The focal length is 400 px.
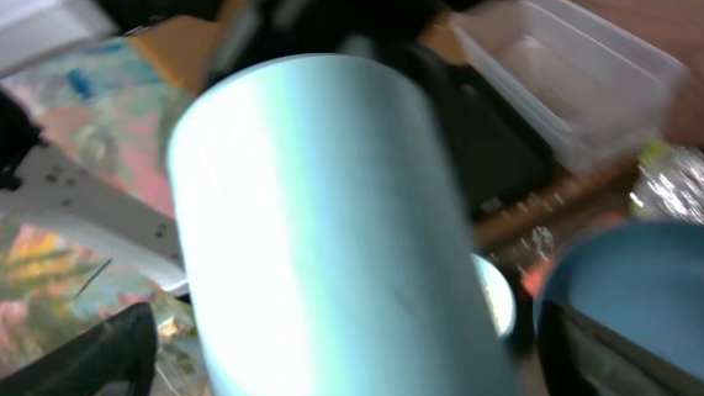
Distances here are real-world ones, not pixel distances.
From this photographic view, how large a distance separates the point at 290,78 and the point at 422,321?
5.5 cm

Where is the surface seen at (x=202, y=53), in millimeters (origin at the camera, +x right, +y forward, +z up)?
(-321, 850, 310)

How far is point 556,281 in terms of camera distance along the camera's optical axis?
0.389 meters

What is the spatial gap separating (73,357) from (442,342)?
62 millimetres

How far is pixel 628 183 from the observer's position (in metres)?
0.450

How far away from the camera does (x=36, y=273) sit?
1188 mm

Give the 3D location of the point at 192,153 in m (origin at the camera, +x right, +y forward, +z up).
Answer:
(-0.035, 0.088, 0.010)

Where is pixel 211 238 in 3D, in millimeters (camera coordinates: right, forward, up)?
(-28, 80, -8)

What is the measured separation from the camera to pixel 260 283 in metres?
0.073

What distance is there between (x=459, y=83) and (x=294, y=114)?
2.102 feet

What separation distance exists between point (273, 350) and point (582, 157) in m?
0.482

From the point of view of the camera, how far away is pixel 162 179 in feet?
3.307

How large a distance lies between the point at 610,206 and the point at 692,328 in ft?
0.462

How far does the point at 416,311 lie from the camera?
0.227 feet

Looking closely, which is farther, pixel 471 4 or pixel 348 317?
pixel 471 4

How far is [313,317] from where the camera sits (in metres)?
0.068

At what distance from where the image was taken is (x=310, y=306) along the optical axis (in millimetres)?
69

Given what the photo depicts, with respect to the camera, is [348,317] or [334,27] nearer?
[348,317]

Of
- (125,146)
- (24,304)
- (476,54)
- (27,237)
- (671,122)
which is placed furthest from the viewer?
(24,304)

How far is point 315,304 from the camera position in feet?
0.226

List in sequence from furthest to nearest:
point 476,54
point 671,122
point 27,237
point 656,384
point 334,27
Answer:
point 27,237 > point 476,54 > point 671,122 > point 334,27 > point 656,384

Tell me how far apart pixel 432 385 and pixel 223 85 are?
2.86 inches
